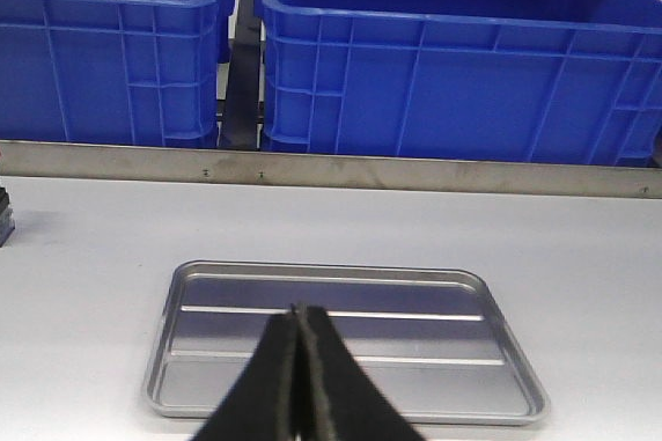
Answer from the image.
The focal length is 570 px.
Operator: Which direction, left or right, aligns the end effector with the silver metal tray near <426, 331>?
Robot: right
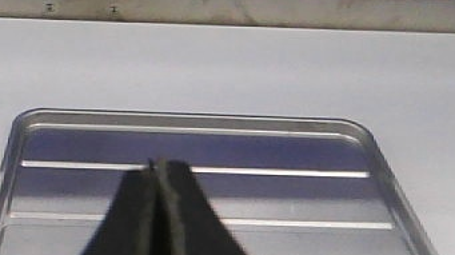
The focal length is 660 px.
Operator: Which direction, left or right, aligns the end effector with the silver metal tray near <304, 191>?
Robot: right
